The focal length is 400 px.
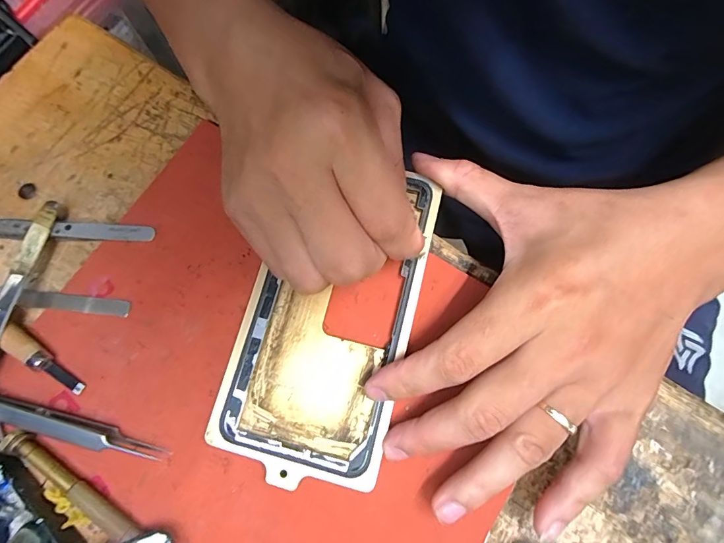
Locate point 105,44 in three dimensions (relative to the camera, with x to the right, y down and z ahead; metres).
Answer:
(-0.179, -0.158, 0.281)

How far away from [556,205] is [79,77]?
314 millimetres

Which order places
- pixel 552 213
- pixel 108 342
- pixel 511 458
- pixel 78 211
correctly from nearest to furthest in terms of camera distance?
pixel 511 458, pixel 552 213, pixel 108 342, pixel 78 211

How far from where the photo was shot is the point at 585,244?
17.6cm

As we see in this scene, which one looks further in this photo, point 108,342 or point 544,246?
point 108,342

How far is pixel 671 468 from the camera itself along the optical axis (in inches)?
7.42

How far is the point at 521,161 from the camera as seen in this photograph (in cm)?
34.0

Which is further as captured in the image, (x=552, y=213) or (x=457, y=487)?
(x=552, y=213)

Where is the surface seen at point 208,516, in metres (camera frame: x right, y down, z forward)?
(-0.073, 0.117, 0.192)

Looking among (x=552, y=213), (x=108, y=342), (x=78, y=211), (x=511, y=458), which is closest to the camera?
(x=511, y=458)

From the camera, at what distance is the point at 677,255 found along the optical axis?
0.576 ft

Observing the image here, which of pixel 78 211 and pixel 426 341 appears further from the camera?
pixel 78 211

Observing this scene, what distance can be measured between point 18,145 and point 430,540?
0.336m

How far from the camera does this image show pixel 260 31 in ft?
0.592

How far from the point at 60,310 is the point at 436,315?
0.207 metres

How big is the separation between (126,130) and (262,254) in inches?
6.08

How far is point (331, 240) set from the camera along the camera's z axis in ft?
0.528

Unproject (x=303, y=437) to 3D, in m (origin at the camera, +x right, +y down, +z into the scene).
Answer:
(-0.029, 0.081, 0.197)

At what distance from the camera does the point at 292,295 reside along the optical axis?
0.712 ft

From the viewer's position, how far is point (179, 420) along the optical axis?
0.675ft

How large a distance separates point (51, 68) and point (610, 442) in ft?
1.303

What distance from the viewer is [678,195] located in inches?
7.21

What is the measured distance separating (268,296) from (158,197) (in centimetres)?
9.7
